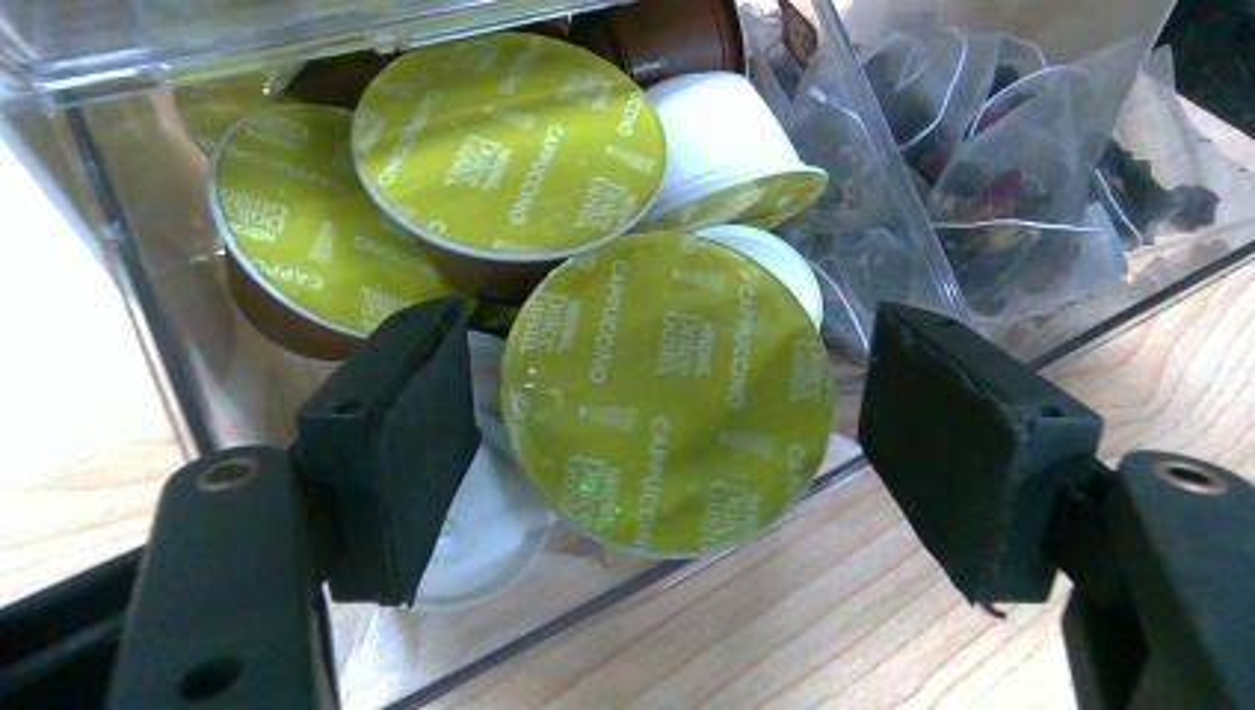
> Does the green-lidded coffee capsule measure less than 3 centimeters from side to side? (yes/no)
No.
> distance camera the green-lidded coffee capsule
Seen from the camera, the green-lidded coffee capsule lies at a depth of 10.1 centimeters.
